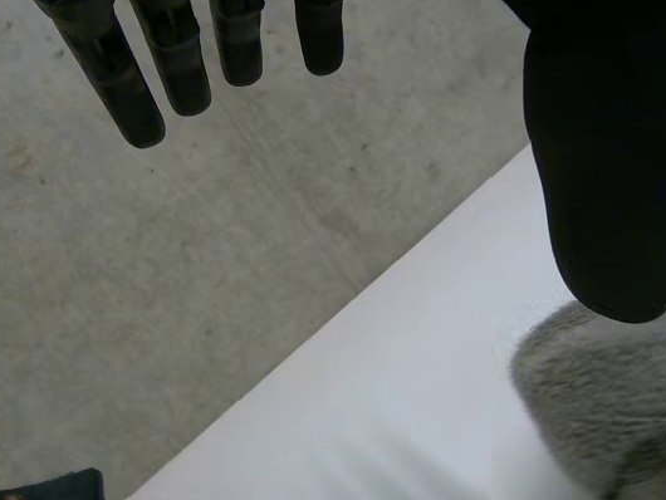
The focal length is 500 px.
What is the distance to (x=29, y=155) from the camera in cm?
58.9

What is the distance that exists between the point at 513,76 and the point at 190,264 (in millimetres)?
618

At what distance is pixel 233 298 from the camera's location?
674mm

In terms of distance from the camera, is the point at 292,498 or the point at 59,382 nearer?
the point at 292,498

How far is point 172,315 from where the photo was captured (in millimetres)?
647

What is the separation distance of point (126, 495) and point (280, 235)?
391 millimetres

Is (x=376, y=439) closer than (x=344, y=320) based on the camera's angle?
Yes

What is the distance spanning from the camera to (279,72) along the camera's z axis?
0.696 metres

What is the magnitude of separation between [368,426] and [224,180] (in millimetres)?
389

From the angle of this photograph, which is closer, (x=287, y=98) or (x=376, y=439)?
(x=376, y=439)

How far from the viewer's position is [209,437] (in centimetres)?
62.9

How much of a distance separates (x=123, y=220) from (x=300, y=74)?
0.318 m

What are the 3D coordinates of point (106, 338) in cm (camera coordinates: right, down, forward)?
(-28.6, 11.2, 61.9)

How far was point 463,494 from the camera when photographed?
308 mm

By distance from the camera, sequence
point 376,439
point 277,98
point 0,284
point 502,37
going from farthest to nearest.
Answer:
point 502,37 → point 277,98 → point 0,284 → point 376,439

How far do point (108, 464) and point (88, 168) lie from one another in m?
0.373

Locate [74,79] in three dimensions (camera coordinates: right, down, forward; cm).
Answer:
(-32.1, -21.2, 60.5)

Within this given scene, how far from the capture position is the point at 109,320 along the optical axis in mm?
620

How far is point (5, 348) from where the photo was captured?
0.581m

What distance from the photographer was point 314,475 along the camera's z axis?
421mm

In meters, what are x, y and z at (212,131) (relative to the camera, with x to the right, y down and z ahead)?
(-0.162, -0.161, 0.664)

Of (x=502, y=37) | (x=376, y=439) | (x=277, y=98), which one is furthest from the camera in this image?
(x=502, y=37)

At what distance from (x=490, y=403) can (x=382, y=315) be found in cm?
25.8
